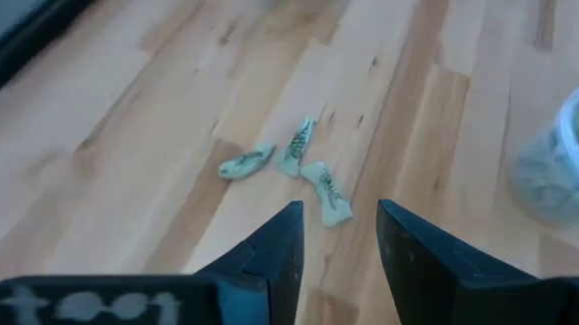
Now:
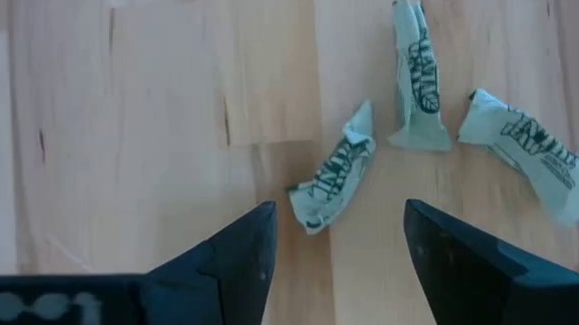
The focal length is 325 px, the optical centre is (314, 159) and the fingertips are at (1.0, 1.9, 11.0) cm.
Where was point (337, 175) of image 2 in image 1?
[244, 159]
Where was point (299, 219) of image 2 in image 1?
[219, 169]
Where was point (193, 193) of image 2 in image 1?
[183, 144]
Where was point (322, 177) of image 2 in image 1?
[237, 158]
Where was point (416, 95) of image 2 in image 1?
[292, 148]
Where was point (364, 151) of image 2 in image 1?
[262, 157]
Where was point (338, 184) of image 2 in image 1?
[242, 162]
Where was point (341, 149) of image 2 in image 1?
[252, 151]
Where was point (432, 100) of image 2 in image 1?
[298, 153]
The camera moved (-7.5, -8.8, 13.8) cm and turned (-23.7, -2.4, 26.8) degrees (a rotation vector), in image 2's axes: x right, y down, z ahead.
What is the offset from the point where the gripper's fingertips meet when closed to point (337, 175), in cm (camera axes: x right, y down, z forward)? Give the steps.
Same point in image 1: (244, 159)
Lens distortion: small
With the camera's turn undone = (244, 159) rotated by (23.7, 2.4, -26.8) degrees = (229, 54)
Shift in y = 54 - 175 = -121 px
Pixels from centre = 54 - 159 = -105 px
Depth = (focal length * move down - pixels from centre * move ahead) / shift = (325 * (-8.8) - (-105) * 13.8) / (-121) = (-2860 - (-1449)) / (-121) = -1411 / (-121) = 11.7 cm
Right of the camera = (x - centre x) * depth / focal length = (337 - 314) * 11.7 / 325 = 0.8 cm
Down from the camera = (y - centre y) * depth / focal length = (175 - 159) * 11.7 / 325 = 0.6 cm
From the fingertips = (right, down, depth) - fingertips = (0.8, 0.6, 11.7) - (1.0, 1.9, 11.0) = (-0.2, -1.3, 0.7) cm
Would closing now pinch that exact spot? maybe
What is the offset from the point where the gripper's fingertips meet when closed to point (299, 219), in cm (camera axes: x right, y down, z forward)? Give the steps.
Same point in image 1: (219, 169)
Lens distortion: small
With the camera's turn undone = (219, 169) rotated by (23.7, 2.4, -26.8) degrees = (213, 76)
Shift in y = 76 - 219 = -143 px
Pixels from centre = 76 - 159 = -83 px
Depth = (focal length * move down - pixels from centre * move ahead) / shift = (325 * (-8.8) - (-83) * 13.8) / (-143) = (-2860 - (-1145.4)) / (-143) = -1714.6 / (-143) = 12.0 cm
Right of the camera = (x - centre x) * depth / focal length = (299 - 314) * 12.0 / 325 = -0.6 cm
Down from the camera = (y - centre y) * depth / focal length = (219 - 159) * 12.0 / 325 = 2.2 cm
From the fingertips = (right, down, depth) - fingertips = (-0.6, 2.2, 12.0) - (1.0, 1.9, 11.0) = (-1.6, 0.3, 1.0) cm
Would closing now pinch that exact spot? maybe
